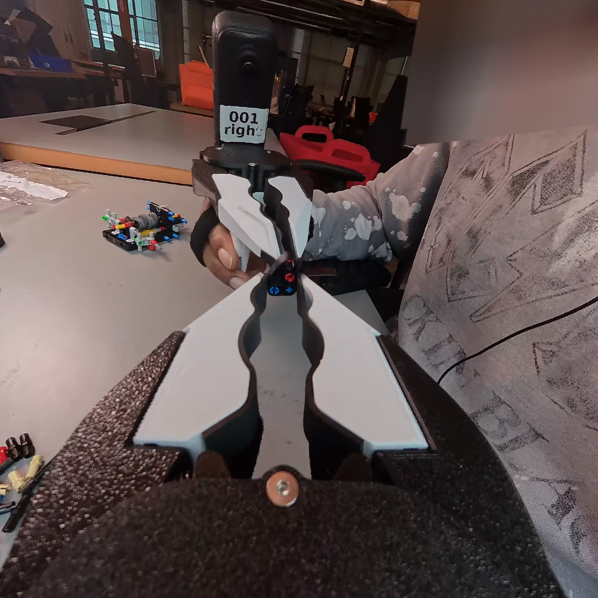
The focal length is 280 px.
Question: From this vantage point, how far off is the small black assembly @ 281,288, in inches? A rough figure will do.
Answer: It's about 6 in away.

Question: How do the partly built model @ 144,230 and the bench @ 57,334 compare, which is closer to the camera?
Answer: The bench is in front.

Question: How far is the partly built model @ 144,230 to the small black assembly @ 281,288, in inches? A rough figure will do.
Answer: Somewhere around 14 in.

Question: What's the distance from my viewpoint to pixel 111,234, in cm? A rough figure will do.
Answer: The camera is 38 cm from pixel 111,234.

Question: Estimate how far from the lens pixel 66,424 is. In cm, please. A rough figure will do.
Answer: It's 18 cm away.

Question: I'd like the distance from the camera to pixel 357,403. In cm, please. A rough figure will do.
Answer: The depth is 7 cm.

